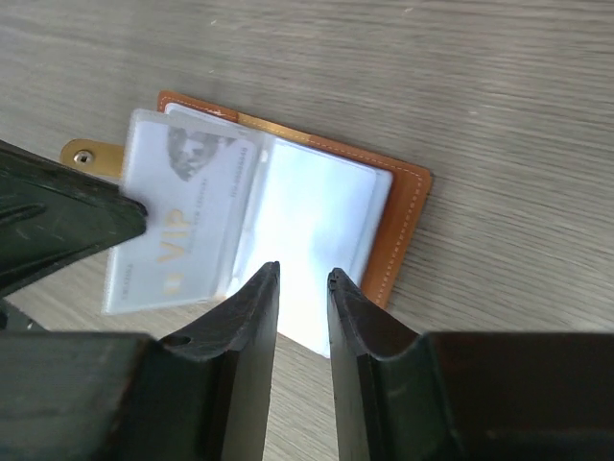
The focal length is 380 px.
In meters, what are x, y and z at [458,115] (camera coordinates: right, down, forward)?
(0.062, -0.047, 0.155)

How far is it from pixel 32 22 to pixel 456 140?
12.08 inches

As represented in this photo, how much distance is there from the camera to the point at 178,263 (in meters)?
0.18

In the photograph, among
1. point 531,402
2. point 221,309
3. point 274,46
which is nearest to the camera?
point 531,402

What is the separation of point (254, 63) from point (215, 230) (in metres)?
0.09

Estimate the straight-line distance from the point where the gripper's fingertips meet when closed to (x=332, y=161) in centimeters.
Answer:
5.5

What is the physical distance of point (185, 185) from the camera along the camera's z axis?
16.3 cm

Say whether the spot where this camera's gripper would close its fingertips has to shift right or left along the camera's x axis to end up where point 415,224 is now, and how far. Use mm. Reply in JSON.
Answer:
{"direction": "right", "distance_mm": 50}

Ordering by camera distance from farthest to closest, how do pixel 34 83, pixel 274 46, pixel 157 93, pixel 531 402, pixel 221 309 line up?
pixel 34 83 > pixel 157 93 > pixel 274 46 > pixel 221 309 > pixel 531 402

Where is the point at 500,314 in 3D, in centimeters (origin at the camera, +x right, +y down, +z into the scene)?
(8.1, 3.5, 15.7)

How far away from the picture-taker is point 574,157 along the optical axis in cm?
14.0

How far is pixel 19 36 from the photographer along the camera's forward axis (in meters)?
0.28

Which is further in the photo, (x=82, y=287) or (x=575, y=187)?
(x=82, y=287)

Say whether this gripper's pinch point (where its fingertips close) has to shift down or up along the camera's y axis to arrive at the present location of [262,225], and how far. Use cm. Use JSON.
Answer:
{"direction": "up", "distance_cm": 2.0}

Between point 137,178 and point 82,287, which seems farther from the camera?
point 82,287

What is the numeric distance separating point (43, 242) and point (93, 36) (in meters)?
0.18

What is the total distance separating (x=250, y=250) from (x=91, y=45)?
0.18 metres

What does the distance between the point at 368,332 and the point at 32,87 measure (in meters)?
0.32

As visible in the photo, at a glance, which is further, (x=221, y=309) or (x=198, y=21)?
(x=198, y=21)

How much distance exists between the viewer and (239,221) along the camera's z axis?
19.3 cm

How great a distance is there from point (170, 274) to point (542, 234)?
162 millimetres

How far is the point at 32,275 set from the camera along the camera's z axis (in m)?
0.13

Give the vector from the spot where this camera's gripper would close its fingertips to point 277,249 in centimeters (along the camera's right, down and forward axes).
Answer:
(-1.3, -0.8, 4.0)

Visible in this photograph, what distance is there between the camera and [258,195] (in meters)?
0.19

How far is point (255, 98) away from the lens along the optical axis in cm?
19.6

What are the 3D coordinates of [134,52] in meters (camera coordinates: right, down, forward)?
(-0.107, -0.110, 0.230)

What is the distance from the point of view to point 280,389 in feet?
0.69
